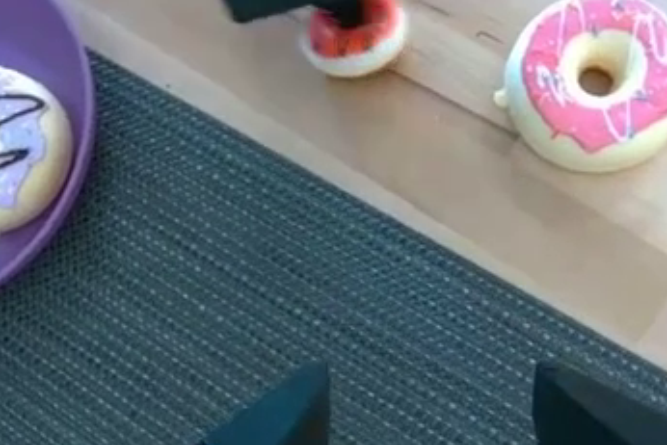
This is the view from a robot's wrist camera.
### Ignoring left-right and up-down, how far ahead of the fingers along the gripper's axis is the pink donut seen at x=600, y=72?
approx. 218 millimetres

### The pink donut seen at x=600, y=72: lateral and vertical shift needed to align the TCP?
right: 91 millimetres and up: 49 millimetres

